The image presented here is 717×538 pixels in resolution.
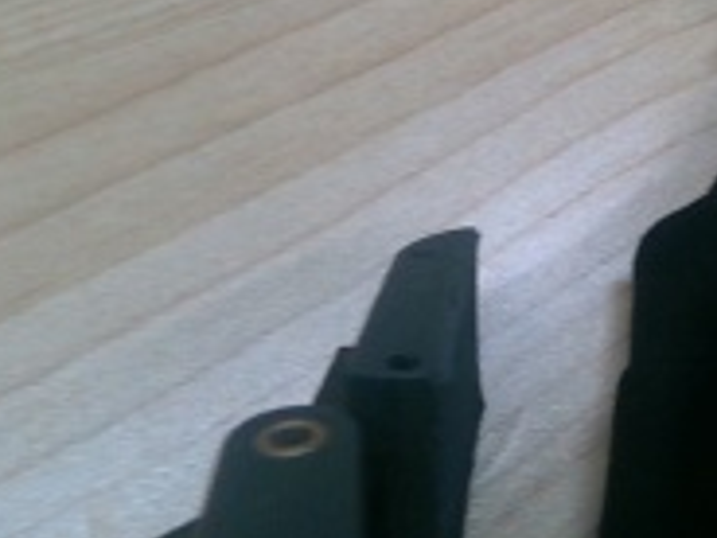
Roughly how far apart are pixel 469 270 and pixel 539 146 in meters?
0.045

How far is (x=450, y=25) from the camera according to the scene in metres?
0.137

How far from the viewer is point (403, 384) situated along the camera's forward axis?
72 mm

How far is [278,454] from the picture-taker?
7.0 centimetres

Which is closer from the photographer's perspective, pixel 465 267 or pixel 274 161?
pixel 465 267

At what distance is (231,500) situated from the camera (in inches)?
2.56

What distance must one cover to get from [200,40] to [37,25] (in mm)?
22

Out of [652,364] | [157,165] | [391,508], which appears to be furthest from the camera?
[157,165]

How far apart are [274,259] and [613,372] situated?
0.048 m

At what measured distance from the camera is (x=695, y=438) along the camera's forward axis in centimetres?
9.2

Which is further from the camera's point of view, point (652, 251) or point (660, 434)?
point (652, 251)

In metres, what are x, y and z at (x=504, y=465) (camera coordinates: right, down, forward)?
(0.019, 0.026, 0.109)

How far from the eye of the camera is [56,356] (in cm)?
11.2

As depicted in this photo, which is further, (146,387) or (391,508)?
(146,387)

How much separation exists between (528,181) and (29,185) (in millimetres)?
68

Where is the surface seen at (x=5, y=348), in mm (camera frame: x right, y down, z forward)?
(-42, 10, 112)

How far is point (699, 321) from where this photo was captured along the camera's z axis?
98mm

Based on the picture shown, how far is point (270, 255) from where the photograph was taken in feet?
0.391

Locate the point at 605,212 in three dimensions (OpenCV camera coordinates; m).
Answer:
(0.038, -0.009, 0.125)

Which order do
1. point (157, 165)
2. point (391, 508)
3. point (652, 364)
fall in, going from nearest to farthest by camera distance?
1. point (391, 508)
2. point (652, 364)
3. point (157, 165)

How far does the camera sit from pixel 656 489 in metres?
0.090

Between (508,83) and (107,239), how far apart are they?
0.064m
